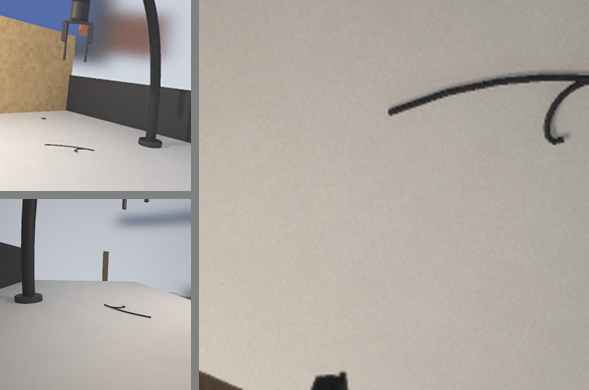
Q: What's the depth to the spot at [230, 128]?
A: 41.5 cm.
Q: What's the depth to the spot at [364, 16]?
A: 37.2 cm.
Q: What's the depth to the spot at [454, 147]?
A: 39.7 cm.
